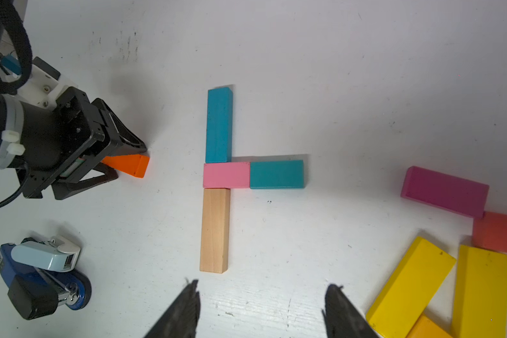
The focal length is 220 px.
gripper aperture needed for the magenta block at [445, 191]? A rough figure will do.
3 cm or so.

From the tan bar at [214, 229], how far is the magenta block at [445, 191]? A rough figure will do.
I'd say 23 cm.

